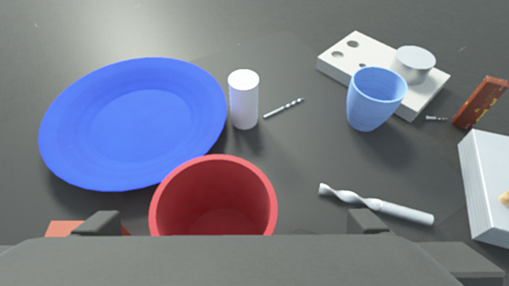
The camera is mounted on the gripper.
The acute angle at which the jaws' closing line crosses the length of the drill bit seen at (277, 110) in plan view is 33°.
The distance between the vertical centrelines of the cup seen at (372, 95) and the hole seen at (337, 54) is 97 millimeters.
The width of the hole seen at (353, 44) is 17 millimeters.
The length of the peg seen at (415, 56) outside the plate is 24 millimeters.
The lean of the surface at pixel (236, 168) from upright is 1°.
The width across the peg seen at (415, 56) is 42 millimeters.
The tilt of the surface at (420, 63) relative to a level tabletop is 0°.
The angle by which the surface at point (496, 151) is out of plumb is 90°.
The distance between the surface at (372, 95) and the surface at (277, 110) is 104 millimeters.
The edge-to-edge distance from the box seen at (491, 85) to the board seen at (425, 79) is 30 millimeters.
